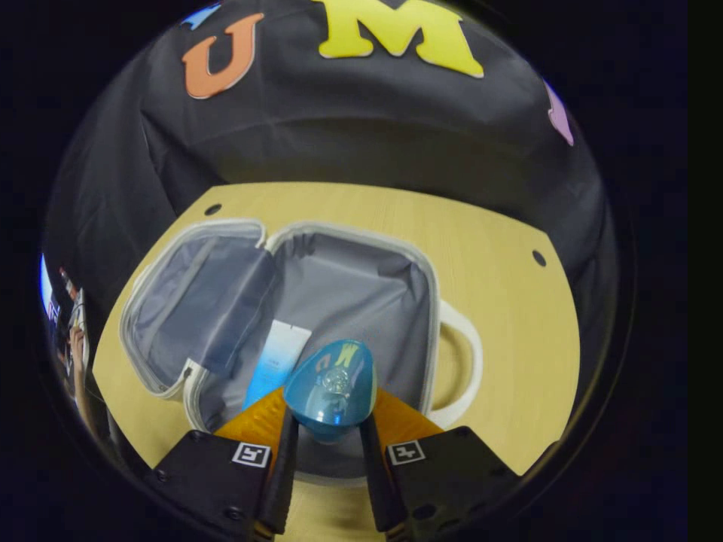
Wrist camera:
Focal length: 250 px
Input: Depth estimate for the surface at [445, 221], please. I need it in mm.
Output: approximately 478 mm
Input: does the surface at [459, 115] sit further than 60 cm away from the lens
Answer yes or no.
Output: no
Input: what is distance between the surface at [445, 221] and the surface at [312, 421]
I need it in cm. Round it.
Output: approximately 48 cm
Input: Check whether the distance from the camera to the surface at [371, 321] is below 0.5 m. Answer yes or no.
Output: yes
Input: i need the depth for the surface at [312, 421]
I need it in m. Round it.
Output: approximately 0.08 m
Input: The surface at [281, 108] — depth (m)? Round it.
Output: approximately 0.42 m
